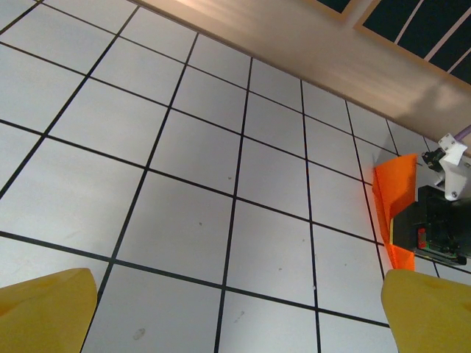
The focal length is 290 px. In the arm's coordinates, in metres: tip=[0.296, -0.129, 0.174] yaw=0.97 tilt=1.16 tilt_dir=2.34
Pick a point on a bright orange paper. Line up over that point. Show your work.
Bright orange paper: pixel (394, 176)
Spot straight below the gripper: (144, 348)
Gap right in the picture ≈ 0.298 m
Gap up in the picture ≈ 0.223 m
Picture right, in the arm's axes = (cos(yaw), sin(yaw)) = (cos(0.97), sin(0.97)) = (0.565, 0.825)
Picture up, in the arm's axes = (-sin(yaw), cos(yaw)) = (-0.825, 0.565)
Move = gap right × picture right + gap up × picture up = 0.298 × (0.565, 0.825) + 0.223 × (-0.825, 0.565) = (-0.016, 0.372) m
New position = tip + move = (0.296, -0.129) + (-0.016, 0.372) = (0.280, 0.243) m
Length of the move = √((-0.016)² + 0.372²) = 0.372 m
Lined up before moving (within 0.02 m)? 0.372 ≥ 0.02, so no
